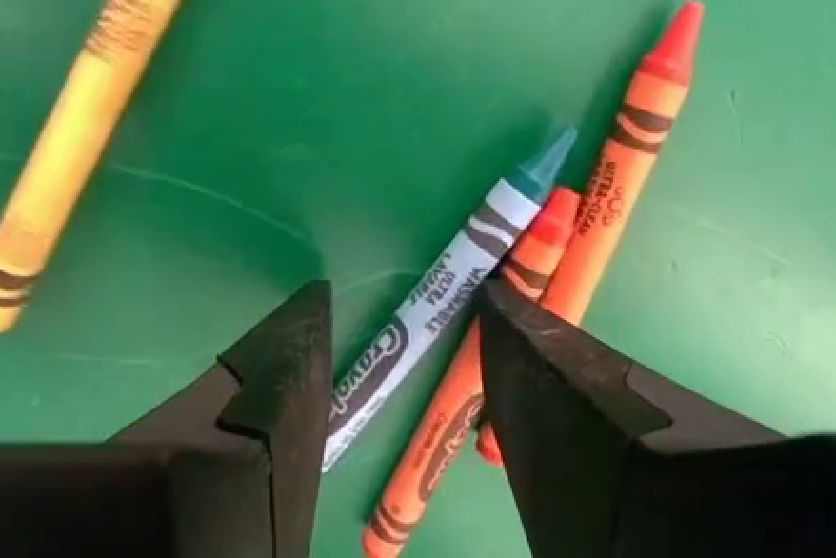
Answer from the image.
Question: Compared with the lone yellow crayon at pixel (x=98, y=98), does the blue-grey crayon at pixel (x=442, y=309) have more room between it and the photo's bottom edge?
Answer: no

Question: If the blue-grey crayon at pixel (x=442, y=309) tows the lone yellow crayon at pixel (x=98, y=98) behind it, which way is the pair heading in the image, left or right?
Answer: right

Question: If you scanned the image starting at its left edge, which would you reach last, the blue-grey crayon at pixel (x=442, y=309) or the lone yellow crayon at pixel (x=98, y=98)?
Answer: the blue-grey crayon

